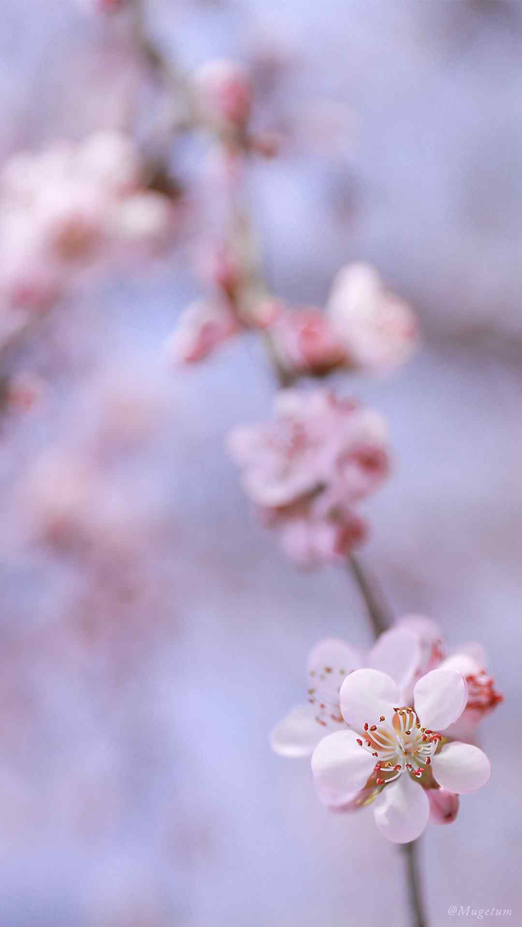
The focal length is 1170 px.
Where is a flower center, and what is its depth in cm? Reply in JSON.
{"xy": [399, 745], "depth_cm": 15.5}
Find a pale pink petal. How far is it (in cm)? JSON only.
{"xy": [340, 767], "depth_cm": 15.1}
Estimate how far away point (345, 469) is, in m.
0.211
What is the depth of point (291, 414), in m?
0.216
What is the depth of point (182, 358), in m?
0.231
